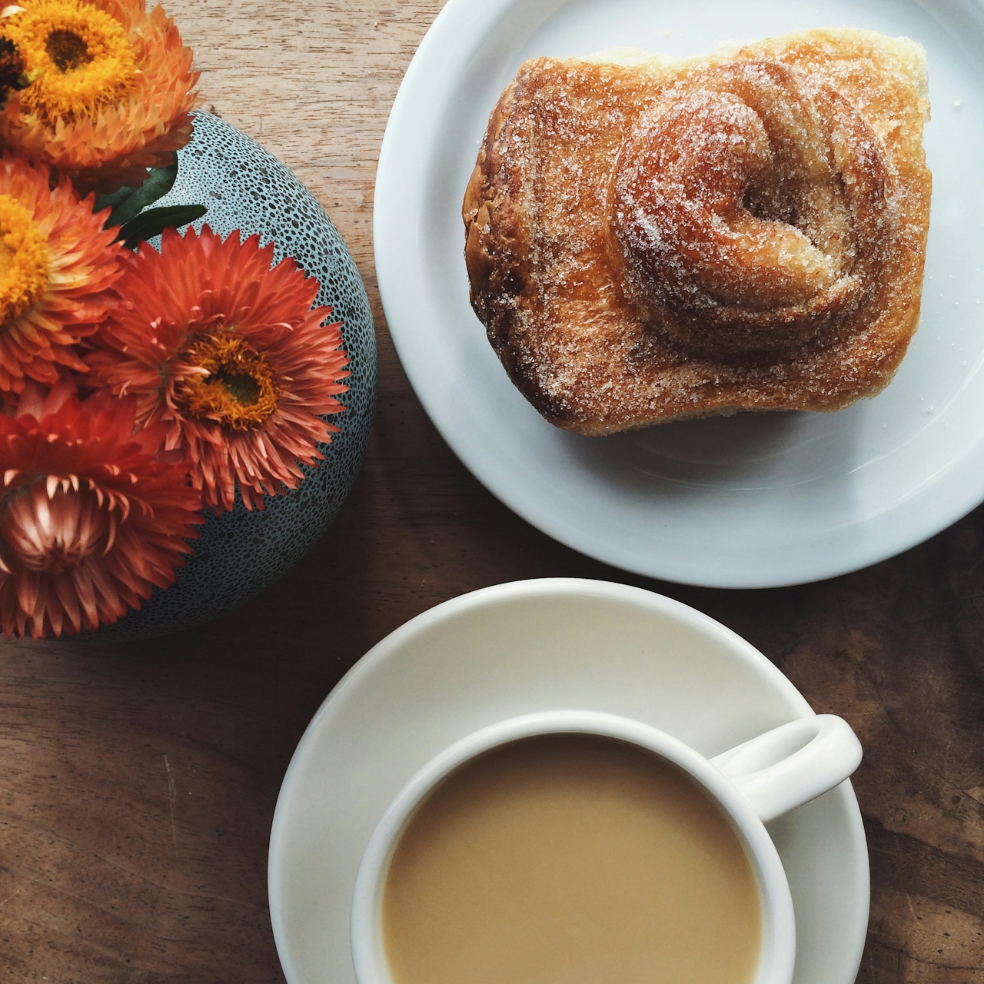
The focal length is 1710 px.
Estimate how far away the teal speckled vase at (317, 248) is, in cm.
38.4
